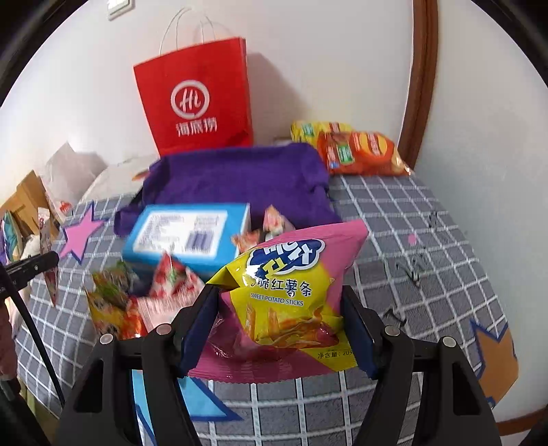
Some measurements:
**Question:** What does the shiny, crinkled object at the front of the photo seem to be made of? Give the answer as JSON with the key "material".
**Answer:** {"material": "plastic or foil film"}

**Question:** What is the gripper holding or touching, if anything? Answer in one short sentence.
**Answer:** It seems to be holding a shiny pink and gold packet between its two black fingers.

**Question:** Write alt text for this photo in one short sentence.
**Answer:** A colourful crinkled packet in front of a patterned rug, with more bright packets and a purple seat behind it.

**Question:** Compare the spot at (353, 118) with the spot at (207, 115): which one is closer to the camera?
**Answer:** The spot at (207, 115), I think.

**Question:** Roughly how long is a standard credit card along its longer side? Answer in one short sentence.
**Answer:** A standard credit card is about 8.6 centimetres long.

